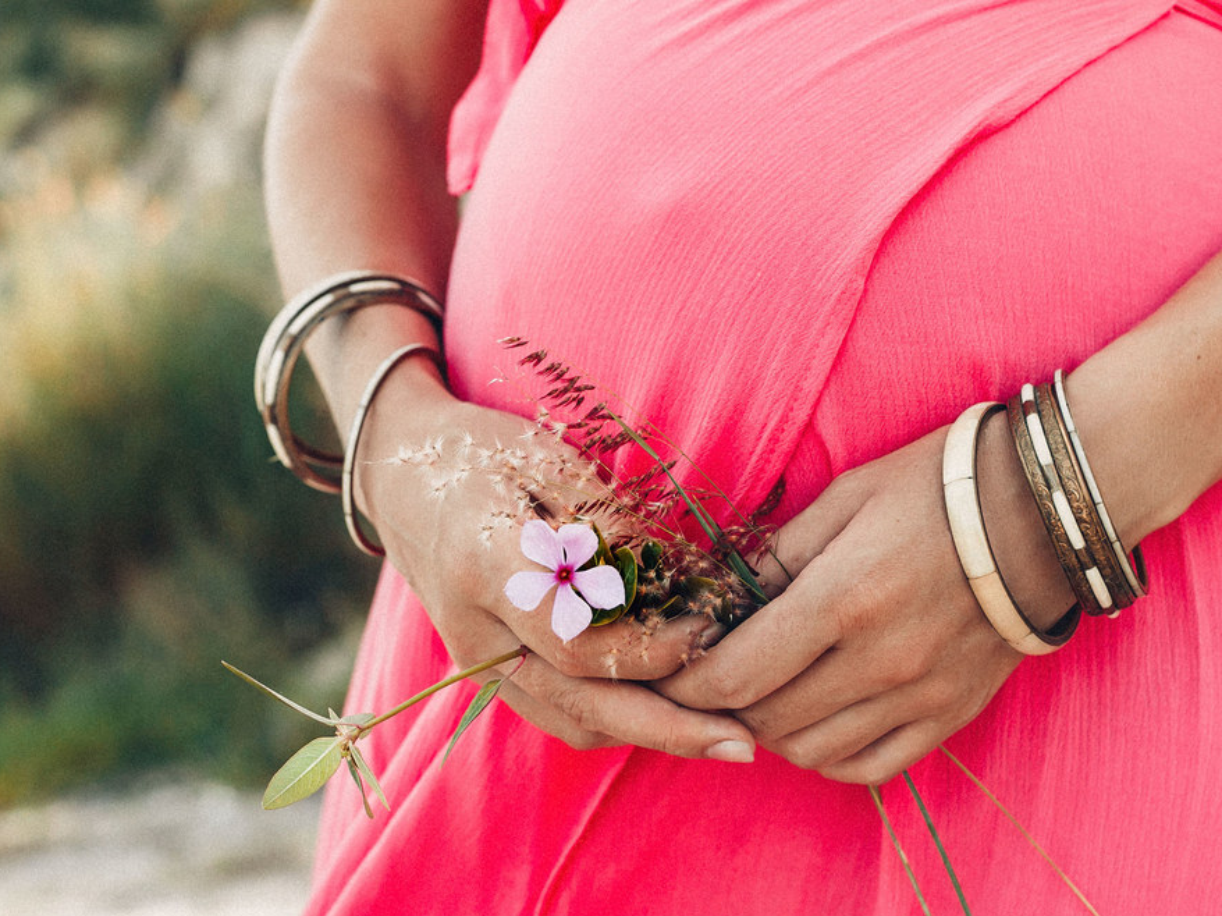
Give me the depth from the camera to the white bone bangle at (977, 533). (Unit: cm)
38.3 cm

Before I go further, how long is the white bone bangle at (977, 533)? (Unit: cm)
6.8 cm

